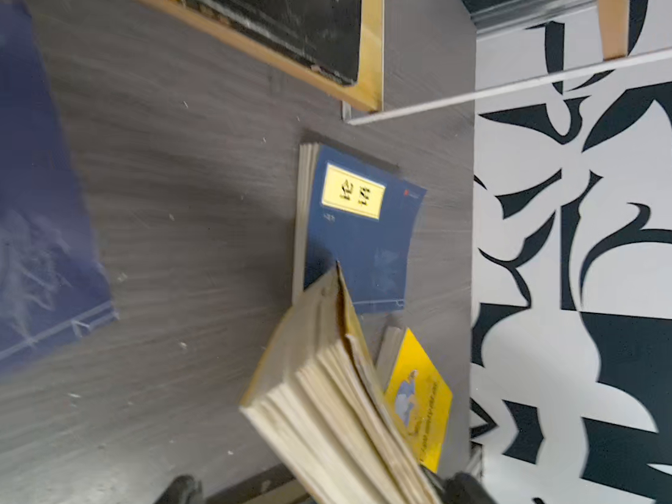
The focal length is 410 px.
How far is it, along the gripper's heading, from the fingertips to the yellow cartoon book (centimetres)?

30.9

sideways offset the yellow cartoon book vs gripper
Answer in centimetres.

12.1 to the right

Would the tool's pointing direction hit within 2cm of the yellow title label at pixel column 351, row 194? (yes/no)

No

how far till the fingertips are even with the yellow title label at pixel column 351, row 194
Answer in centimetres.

28.5

